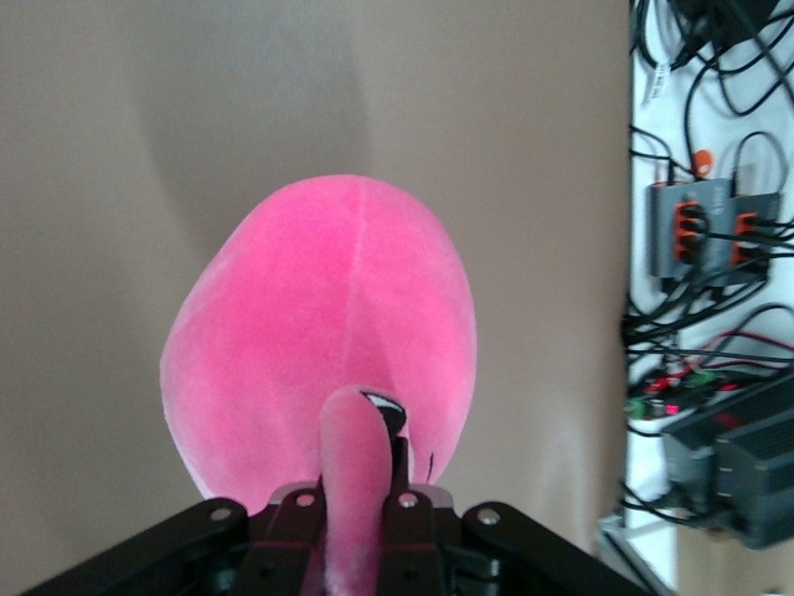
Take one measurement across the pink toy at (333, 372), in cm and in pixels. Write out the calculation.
Actual span ≈ 11.7 cm
Opposite edges: (191, 292), (456, 442)
Apparent span = √((456 - 191)² + (442 - 292)²) = 305 px
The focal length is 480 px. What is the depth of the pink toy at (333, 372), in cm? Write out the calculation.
Distance = focal length × actual span / apparent span = 480 × 11.7 / 305 = 18.4 cm
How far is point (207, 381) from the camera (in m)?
0.171
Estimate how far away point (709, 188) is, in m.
0.461
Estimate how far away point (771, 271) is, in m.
0.492
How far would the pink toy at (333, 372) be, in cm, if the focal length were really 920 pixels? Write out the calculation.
Distance = focal length × actual span / apparent span = 920 × 11.7 / 305 = 35.3 cm
